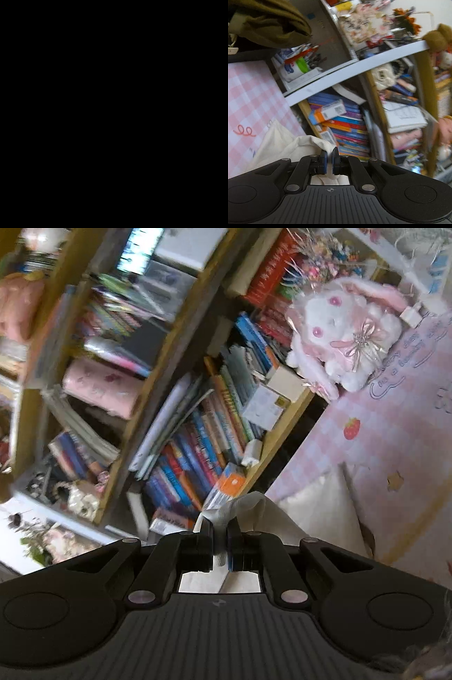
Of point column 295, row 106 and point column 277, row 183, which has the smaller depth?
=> point column 277, row 183
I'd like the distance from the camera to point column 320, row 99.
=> 54.1cm
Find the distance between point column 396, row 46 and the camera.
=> 43.7cm
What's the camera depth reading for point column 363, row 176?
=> 7.0cm
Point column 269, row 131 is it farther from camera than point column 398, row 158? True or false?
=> false
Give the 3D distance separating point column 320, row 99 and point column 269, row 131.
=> 28.5cm
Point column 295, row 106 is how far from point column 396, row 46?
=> 48.5cm
